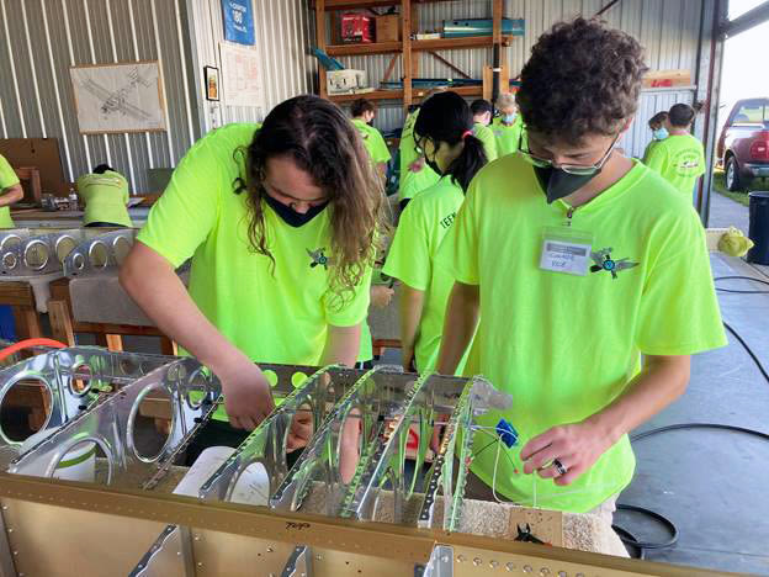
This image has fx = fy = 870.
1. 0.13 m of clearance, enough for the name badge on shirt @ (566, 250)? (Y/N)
Y
